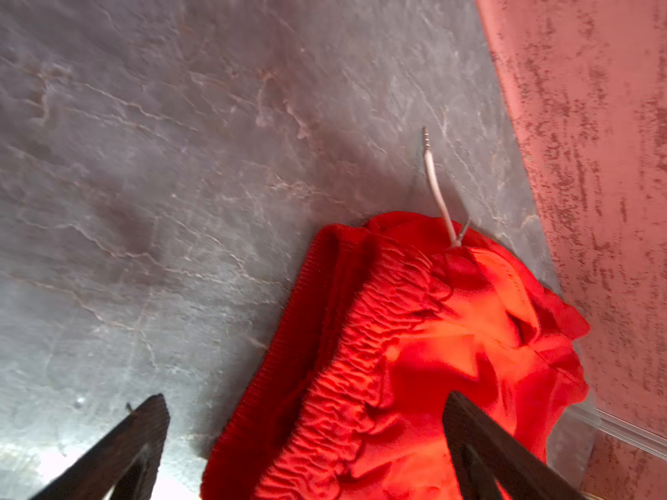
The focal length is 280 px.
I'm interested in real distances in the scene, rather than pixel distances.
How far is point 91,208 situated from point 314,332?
0.12m

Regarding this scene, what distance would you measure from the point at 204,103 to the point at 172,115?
16 millimetres

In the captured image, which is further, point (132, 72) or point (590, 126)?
point (590, 126)

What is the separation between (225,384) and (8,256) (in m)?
0.11

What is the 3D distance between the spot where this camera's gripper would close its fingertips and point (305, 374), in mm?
61

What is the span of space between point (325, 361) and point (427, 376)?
78 mm

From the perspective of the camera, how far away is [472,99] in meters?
0.26

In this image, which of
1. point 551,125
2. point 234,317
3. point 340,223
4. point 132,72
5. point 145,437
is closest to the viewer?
point 145,437

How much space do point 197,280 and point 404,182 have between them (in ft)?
0.53

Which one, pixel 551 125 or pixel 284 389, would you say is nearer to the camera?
pixel 284 389

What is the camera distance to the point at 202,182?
5.16 inches

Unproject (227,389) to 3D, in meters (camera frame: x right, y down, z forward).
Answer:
(-0.059, 0.072, 0.150)

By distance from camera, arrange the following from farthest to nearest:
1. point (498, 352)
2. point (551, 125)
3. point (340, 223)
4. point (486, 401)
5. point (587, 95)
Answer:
1. point (551, 125)
2. point (587, 95)
3. point (498, 352)
4. point (486, 401)
5. point (340, 223)

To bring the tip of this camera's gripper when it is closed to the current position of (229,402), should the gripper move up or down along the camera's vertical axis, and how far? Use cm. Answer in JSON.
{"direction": "down", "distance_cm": 2.9}

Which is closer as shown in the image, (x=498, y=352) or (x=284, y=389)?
(x=284, y=389)

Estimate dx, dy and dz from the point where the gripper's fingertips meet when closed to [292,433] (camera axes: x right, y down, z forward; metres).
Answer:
(-0.009, 0.029, 0.035)

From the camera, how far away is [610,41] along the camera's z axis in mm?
255

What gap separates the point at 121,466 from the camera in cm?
6.7

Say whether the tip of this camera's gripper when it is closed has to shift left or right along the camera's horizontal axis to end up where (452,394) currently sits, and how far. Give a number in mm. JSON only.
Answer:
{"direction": "right", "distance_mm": 49}

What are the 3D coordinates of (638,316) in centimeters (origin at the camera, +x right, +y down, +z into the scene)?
(43.8, 9.0, 45.7)

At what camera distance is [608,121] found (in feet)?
0.97

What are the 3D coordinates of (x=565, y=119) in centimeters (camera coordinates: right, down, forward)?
(23.6, -12.6, 31.6)

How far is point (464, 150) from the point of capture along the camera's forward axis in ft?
0.87

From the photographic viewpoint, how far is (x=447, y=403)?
0.322 ft

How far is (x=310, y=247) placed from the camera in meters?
0.17

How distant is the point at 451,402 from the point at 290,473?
0.08 meters

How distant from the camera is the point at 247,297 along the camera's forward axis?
5.99 inches
